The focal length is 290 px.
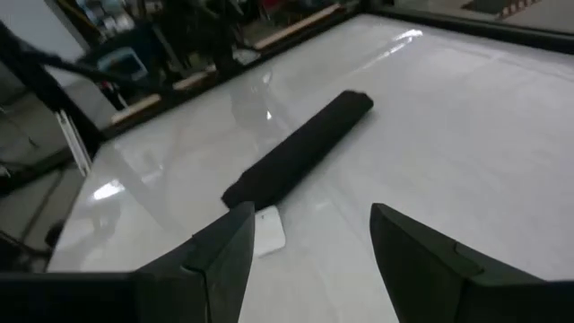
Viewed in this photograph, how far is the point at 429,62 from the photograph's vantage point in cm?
46.3

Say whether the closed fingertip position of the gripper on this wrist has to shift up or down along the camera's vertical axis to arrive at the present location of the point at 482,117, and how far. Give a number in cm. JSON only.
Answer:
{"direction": "up", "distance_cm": 7.2}

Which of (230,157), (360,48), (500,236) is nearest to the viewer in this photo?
(500,236)

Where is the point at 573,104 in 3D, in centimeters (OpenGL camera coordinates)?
(30.2, 6.1, -30.3)

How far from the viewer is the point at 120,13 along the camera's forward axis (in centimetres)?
270.1

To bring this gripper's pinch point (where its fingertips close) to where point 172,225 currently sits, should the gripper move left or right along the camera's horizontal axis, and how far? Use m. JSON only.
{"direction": "left", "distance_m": 0.160}

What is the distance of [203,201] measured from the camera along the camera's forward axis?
394 millimetres

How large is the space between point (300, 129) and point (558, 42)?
34.2cm

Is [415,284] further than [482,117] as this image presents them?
No

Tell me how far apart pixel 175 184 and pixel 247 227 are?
1.311 feet

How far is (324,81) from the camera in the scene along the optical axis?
542mm

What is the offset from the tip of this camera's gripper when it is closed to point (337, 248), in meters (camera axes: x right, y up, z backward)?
(0.038, -0.063, -0.166)

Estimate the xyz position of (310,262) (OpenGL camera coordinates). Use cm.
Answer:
(2.3, -9.4, -27.4)

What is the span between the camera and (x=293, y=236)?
0.302 meters

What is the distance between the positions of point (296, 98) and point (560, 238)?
1.320 ft

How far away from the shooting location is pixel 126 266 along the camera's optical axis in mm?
349

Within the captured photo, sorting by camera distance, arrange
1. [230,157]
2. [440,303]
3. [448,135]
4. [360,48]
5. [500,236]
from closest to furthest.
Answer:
[440,303] → [500,236] → [448,135] → [230,157] → [360,48]

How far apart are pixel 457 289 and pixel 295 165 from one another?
296 mm

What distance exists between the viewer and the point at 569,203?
23.8 centimetres

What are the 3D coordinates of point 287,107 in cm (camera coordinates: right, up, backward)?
(0.1, 9.8, -51.3)

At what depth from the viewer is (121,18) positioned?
8.911 feet

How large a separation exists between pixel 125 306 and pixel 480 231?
0.926 ft

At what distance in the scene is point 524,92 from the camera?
33.8cm

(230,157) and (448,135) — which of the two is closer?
(448,135)

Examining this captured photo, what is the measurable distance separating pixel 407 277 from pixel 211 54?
2.295 feet

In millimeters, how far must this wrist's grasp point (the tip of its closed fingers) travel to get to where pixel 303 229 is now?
201

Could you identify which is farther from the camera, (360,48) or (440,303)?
(360,48)
